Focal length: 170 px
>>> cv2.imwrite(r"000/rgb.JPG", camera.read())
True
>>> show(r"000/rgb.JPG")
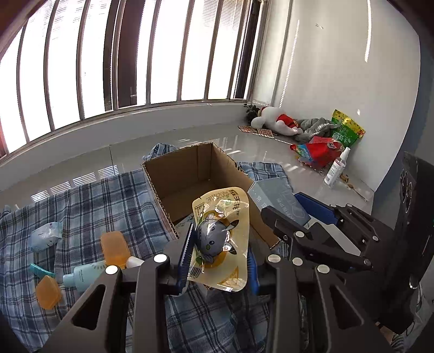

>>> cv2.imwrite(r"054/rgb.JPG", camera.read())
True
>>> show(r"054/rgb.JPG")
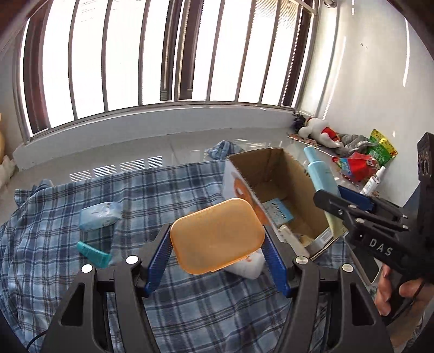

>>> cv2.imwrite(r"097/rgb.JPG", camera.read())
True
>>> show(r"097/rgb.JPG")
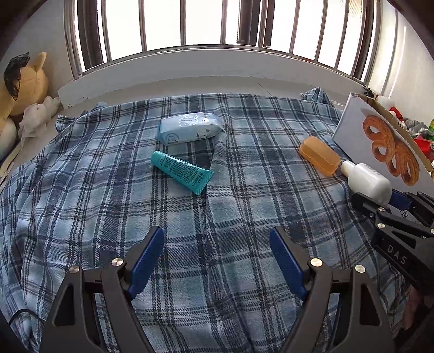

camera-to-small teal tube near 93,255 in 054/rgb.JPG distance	0.19 metres
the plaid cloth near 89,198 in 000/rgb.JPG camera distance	0.27 metres
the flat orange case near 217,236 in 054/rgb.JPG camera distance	0.10 metres
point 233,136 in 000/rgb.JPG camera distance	0.59 metres
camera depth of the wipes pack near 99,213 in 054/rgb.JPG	0.24 metres
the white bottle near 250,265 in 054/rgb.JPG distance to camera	0.19 metres
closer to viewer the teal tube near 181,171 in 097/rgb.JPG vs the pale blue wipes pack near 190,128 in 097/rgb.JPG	The teal tube
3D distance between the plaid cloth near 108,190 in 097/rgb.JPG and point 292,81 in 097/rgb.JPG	0.59 metres
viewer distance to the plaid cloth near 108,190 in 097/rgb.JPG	0.16 metres
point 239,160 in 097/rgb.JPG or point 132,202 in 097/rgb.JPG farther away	Point 239,160 in 097/rgb.JPG
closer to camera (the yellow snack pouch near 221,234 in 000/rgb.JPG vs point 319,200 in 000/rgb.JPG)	The yellow snack pouch near 221,234 in 000/rgb.JPG
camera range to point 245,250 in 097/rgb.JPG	0.12 metres
